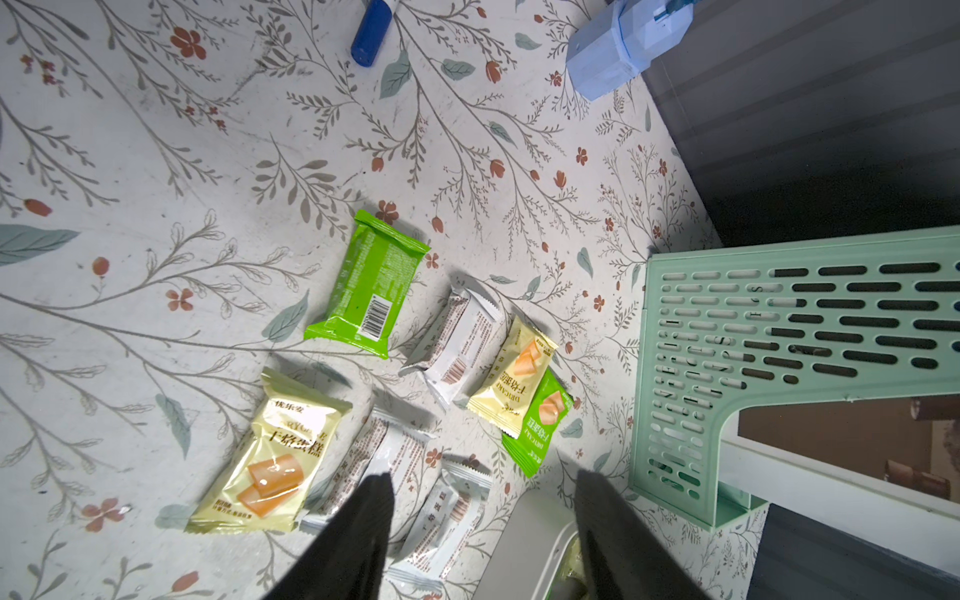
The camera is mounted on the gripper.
**How far away from the fingertips is the seven cookies located at (456, 337), in millimetres?**
152

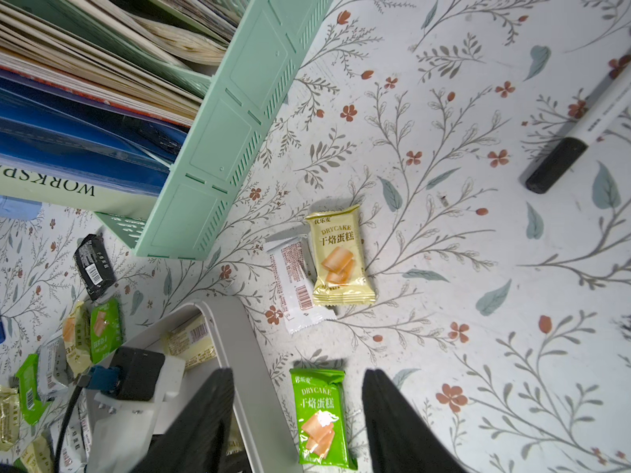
**How far away from the fingertips is the yellow packet located at (338, 256), in millimetres?**
152

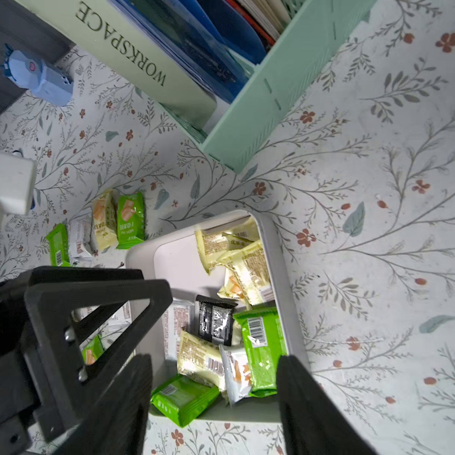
**How far away from the fingertips is the green packet located at (262, 339), in millimetres?**
164

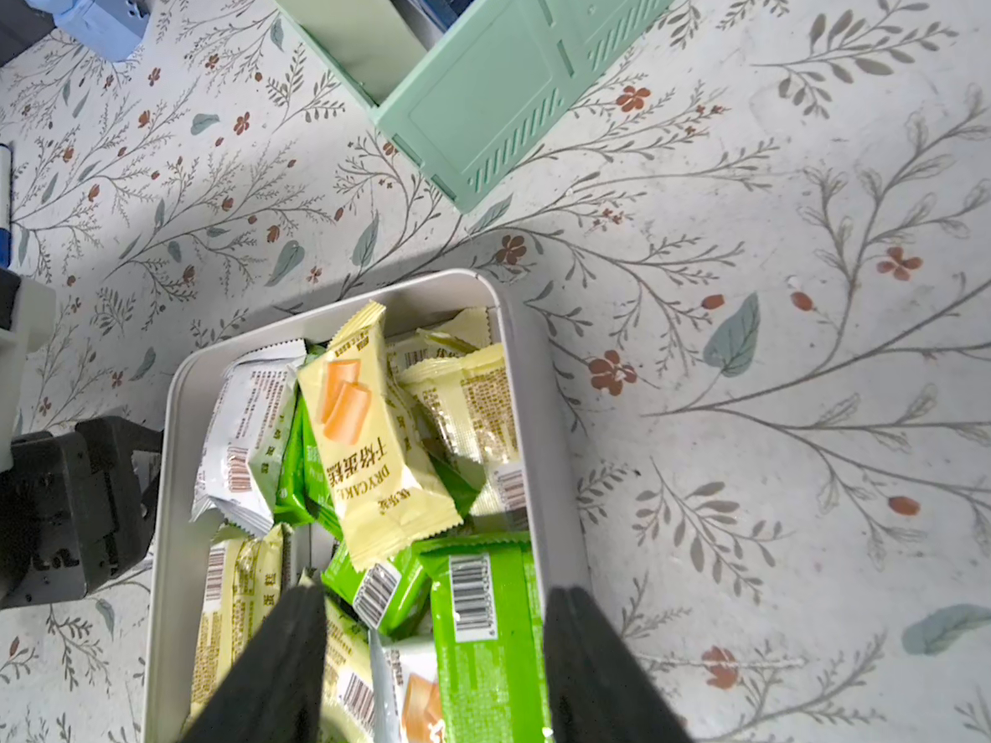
**How far away from the fingertips is the boxed cookies located at (369, 445), in millimetres?**
125

